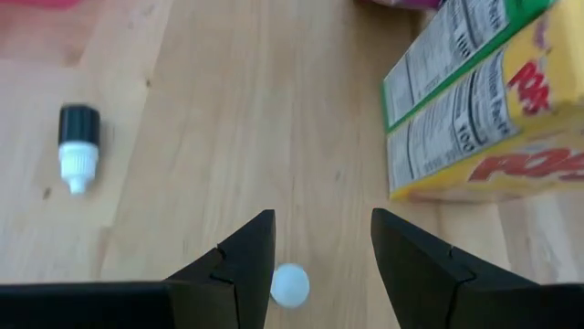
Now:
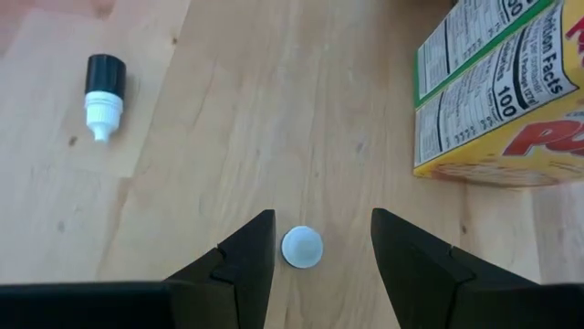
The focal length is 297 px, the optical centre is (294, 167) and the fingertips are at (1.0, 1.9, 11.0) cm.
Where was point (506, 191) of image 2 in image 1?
[476, 207]
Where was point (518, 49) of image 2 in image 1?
[470, 92]
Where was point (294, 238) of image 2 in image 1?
[282, 277]
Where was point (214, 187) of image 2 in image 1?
[198, 229]
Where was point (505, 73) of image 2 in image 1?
[461, 113]
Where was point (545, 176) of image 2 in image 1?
[507, 194]
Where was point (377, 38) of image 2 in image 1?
[345, 70]
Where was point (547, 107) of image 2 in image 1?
[500, 144]
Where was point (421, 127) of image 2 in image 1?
[393, 154]
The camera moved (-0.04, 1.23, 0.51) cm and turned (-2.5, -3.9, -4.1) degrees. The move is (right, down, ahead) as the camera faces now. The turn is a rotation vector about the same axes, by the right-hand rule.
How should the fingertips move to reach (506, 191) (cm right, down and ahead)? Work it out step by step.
In image 1: (476, 207)
Lens distortion: small
With the camera's turn undone = (476, 207) rotated by (2.5, 3.9, 4.1) degrees = (501, 210)
Shift in y = 210 - 191 = 19 px
Pixels from centre = 210 - 167 = 43 px
Depth = (focal length * move down - pixels from centre * move ahead) / shift = (297 * 1.23 - 43 * 0.51) / 19 = (365.31 - 21.93) / 19 = 343.38 / 19 = 18.1 cm
Right of the camera: about 13.1 cm
Down from the camera: about 1.5 cm
Offset = (right, down, depth) - fingertips = (13.1, 1.5, 18.1) - (1.0, 1.9, 11.0) = (12.1, -0.4, 7.1) cm
Between the fingers? no
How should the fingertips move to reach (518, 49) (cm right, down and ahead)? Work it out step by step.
In image 1: (470, 92)
Lens distortion: small
With the camera's turn undone = (470, 92) rotated by (2.5, 3.9, 4.1) degrees = (507, 89)
Shift in y = 89 - 49 = 40 px
Pixels from centre = 89 - 167 = -78 px
Depth = (focal length * move down - pixels from centre * move ahead) / shift = (297 * 1.23 - (-78) * 0.51) / 40 = (365.31 - (-39.78)) / 40 = 405.09 / 40 = 10.1 cm
Right of the camera: about 7.8 cm
Down from the camera: about -4.1 cm
Offset = (right, down, depth) - fingertips = (7.8, -4.1, 10.1) - (1.0, 1.9, 11.0) = (6.8, -6.0, -0.9) cm
Between the fingers? no
